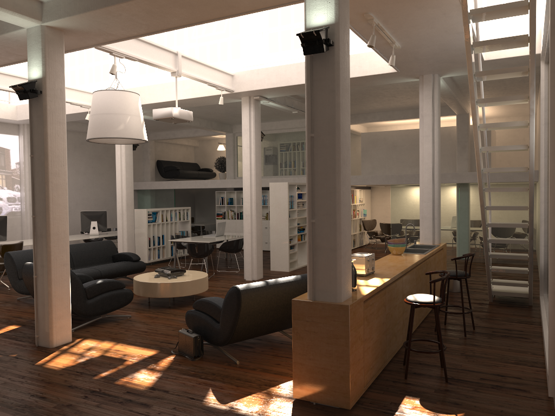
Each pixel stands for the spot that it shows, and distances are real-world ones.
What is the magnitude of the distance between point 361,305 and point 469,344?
296 cm

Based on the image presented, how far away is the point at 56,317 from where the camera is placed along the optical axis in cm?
755

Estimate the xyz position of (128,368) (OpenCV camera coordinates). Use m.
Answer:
(-2.05, 2.20, 6.60)

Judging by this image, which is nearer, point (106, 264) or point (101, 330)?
point (101, 330)

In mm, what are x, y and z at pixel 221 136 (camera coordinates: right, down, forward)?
(-2890, -3672, 24766)

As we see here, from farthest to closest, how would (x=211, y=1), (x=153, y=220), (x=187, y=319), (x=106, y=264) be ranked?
(x=153, y=220)
(x=106, y=264)
(x=187, y=319)
(x=211, y=1)

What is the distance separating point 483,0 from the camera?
10649 millimetres

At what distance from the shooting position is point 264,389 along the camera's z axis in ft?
19.1

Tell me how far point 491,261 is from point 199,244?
9521 millimetres

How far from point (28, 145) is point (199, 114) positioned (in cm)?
629

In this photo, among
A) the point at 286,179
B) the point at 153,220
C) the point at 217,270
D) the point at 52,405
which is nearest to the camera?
the point at 52,405

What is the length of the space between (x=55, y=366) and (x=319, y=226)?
4.30 m

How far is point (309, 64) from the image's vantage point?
532cm

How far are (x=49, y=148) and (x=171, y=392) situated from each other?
13.8 ft

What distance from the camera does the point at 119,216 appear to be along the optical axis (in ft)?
50.2

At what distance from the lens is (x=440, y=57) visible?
9436mm

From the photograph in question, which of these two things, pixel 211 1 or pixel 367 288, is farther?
pixel 211 1

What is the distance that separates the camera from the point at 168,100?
13363mm

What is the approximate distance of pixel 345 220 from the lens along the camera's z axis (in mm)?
5367

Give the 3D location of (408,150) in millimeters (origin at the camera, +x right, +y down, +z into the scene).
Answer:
(4897, -2131, 17909)

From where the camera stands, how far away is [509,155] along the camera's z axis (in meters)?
19.4

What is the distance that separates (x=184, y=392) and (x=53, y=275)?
3.18 metres

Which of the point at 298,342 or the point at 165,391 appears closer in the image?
the point at 298,342
